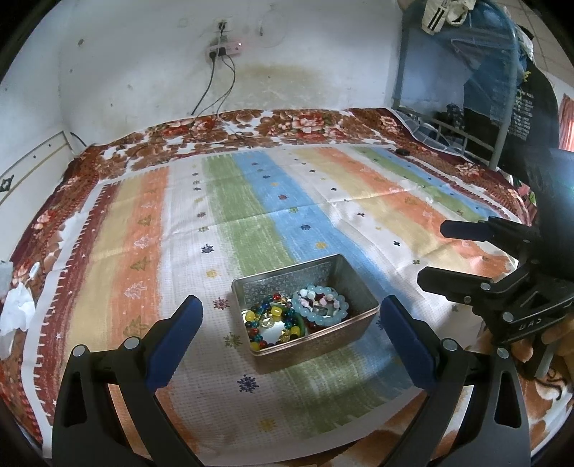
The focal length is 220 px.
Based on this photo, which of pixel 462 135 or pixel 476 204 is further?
pixel 462 135

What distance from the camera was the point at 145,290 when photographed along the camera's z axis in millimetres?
275

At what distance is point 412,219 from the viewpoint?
0.474m

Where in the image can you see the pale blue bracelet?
[321, 305]

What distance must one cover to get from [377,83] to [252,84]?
850 mm

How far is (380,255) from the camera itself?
1.202 ft

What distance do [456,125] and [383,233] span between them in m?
1.540

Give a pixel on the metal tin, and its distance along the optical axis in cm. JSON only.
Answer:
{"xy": [353, 325], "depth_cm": 20.8}

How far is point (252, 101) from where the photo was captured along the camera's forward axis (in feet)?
3.349

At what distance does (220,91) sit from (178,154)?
1.584ft

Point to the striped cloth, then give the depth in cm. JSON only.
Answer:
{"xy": [251, 201], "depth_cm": 48.6}

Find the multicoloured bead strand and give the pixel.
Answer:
(273,322)

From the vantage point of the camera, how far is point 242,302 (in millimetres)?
256

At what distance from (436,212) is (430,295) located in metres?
0.318

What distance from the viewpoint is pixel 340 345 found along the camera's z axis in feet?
0.769

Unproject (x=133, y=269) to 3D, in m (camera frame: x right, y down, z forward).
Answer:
(-0.272, 0.055, 0.307)

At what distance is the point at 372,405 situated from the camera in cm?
18.3

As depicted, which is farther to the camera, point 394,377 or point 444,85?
point 444,85

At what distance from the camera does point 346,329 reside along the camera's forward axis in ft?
0.675

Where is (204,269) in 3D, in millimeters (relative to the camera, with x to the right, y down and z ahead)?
(-136, 50, 325)

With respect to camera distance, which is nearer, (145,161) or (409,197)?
(409,197)
